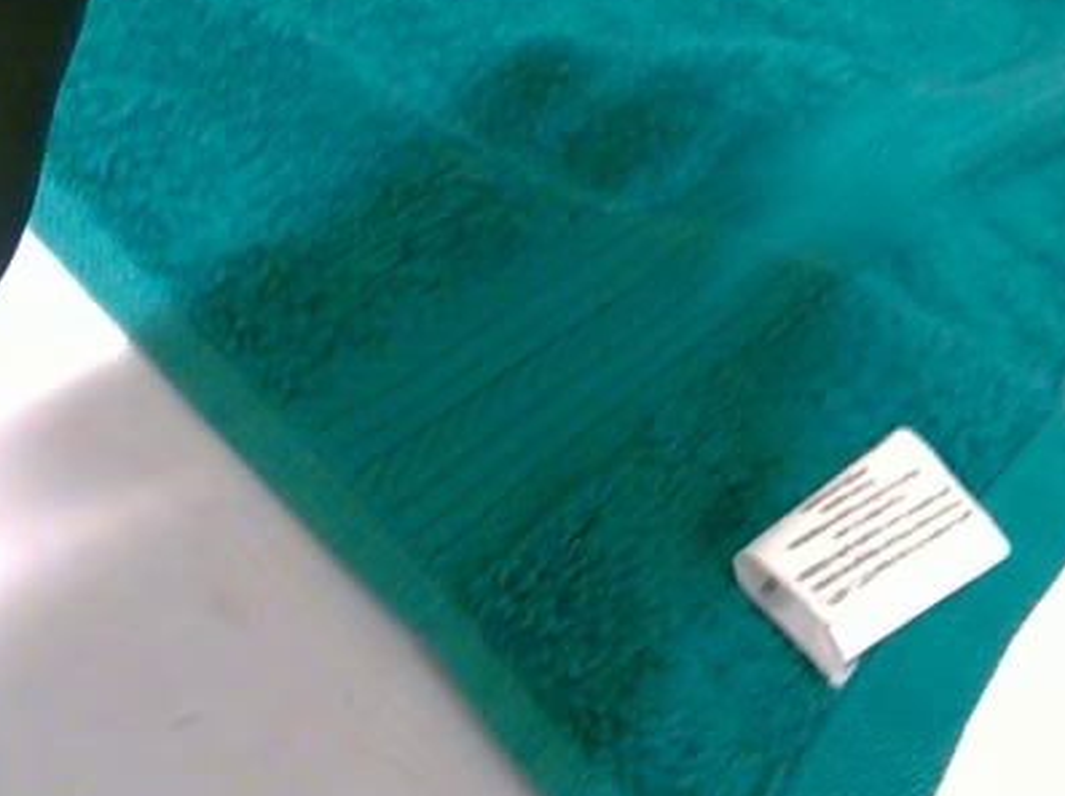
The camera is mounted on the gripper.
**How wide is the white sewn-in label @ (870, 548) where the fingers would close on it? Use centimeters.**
Close to 2.3 centimeters.

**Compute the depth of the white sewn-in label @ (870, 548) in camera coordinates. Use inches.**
Close to 6.4 inches.

